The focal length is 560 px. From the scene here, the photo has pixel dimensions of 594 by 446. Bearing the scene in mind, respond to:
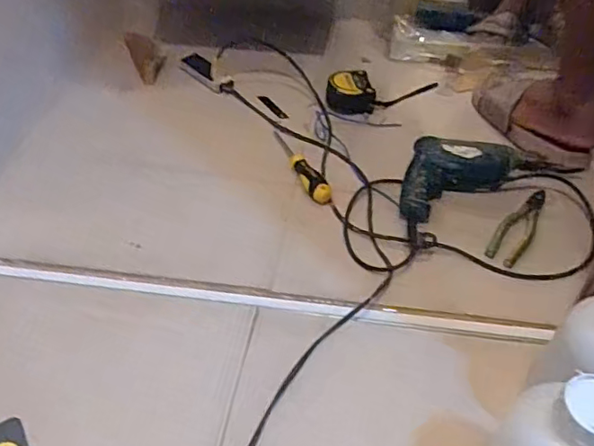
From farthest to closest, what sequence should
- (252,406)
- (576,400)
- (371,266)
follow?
(371,266) > (252,406) > (576,400)

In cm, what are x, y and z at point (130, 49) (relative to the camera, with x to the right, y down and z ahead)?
(-33.1, -34.4, 111.0)

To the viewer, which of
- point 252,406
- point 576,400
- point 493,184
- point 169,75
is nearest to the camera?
point 576,400

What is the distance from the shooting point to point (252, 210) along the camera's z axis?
878 millimetres

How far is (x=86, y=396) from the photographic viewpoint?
63.0 centimetres

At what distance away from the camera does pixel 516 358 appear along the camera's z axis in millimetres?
606

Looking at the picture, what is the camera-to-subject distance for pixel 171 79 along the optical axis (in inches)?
45.06

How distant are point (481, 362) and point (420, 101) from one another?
0.637m

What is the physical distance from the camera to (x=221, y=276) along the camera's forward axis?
803 millimetres

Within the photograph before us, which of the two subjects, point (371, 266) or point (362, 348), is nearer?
point (362, 348)

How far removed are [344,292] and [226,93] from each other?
1.772ft

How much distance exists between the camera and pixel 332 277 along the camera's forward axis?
2.600ft

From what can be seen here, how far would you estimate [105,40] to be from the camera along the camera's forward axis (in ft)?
3.508

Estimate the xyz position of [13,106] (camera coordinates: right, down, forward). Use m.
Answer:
(-0.469, -0.193, 0.926)

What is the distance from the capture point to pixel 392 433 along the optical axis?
1.985 ft

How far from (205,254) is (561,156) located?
656 millimetres

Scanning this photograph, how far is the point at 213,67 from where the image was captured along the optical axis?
115.2 cm

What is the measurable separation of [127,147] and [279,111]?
30.0cm

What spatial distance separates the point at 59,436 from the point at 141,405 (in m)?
0.089

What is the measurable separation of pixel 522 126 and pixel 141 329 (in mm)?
767

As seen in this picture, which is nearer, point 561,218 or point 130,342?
point 130,342

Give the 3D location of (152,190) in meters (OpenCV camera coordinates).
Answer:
(-0.228, -0.052, 0.878)
